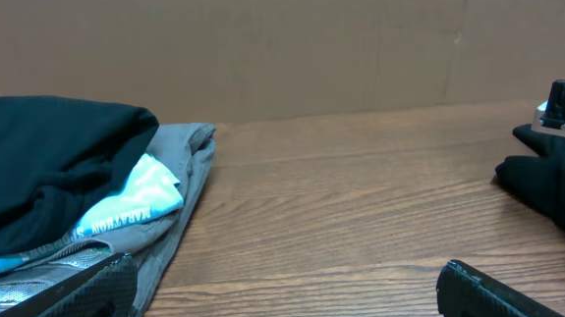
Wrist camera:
1. In this photo, does the surface at x=288, y=75 lie less than 0.3 m from the point the shot was taken from? (Y/N)
N
2. I want the one farther from the camera, the surface at x=201, y=14 or the surface at x=109, y=231.
The surface at x=201, y=14
3. Which one is farther, camera-wise: the surface at x=343, y=232 or the surface at x=323, y=291?
The surface at x=343, y=232
4. which of the surface at x=533, y=23 and the surface at x=523, y=289 does the camera see from farther away
The surface at x=533, y=23
